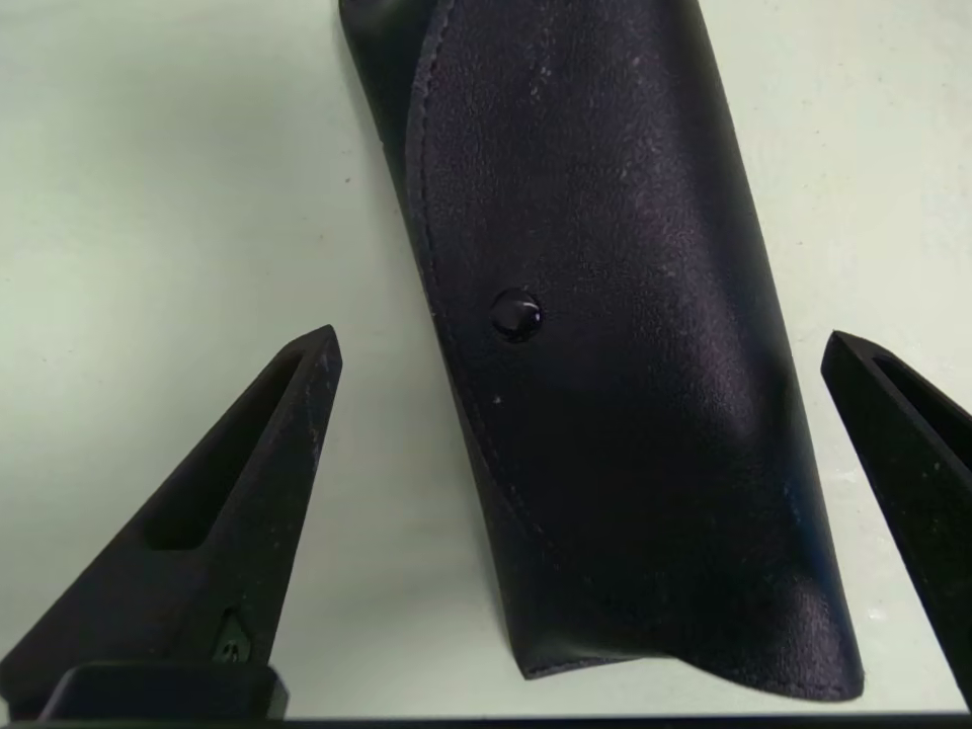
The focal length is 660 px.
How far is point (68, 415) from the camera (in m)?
0.157
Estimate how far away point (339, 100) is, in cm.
15.7
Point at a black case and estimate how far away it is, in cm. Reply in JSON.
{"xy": [548, 102], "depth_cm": 12.2}
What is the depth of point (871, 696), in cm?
16.1
